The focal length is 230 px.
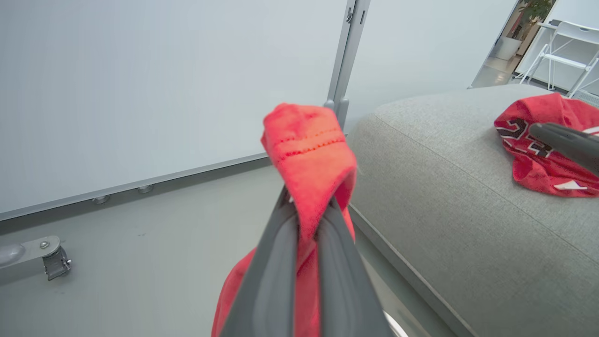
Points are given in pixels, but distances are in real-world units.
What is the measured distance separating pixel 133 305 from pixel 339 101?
2.481 feet

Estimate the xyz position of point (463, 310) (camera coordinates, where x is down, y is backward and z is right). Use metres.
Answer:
(0.259, -0.388, 0.283)

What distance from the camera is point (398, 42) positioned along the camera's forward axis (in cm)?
76.5

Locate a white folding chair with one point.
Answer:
[570,61]

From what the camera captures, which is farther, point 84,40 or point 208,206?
point 208,206

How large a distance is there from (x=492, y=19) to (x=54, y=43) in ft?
4.80

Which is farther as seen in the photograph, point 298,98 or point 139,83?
point 298,98

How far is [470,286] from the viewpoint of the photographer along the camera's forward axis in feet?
1.21

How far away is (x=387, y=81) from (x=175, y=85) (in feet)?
2.36

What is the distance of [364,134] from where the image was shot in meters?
0.52

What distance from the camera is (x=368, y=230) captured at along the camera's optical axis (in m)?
0.56

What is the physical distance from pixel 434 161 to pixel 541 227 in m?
0.17

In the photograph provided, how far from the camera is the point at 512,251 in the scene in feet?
1.06

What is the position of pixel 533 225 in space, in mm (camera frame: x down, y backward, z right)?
(91, -312, 332)

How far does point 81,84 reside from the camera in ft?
1.35

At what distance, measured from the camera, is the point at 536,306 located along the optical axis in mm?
301

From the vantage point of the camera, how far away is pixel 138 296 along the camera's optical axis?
15.60 inches

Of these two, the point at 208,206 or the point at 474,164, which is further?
the point at 208,206

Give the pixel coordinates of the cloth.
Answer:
(309, 155)
